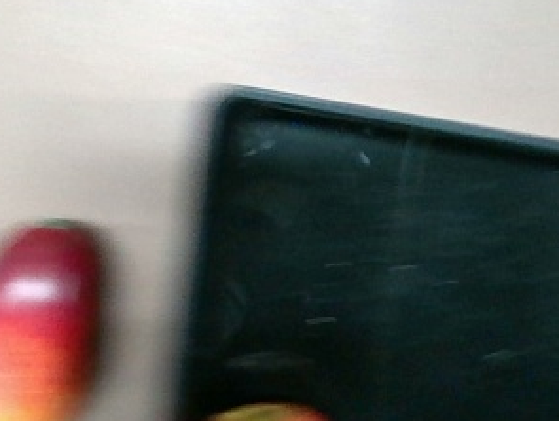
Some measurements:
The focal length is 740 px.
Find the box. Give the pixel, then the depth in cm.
(436, 249), 37.3 centimetres

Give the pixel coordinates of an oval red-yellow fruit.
(29, 332)

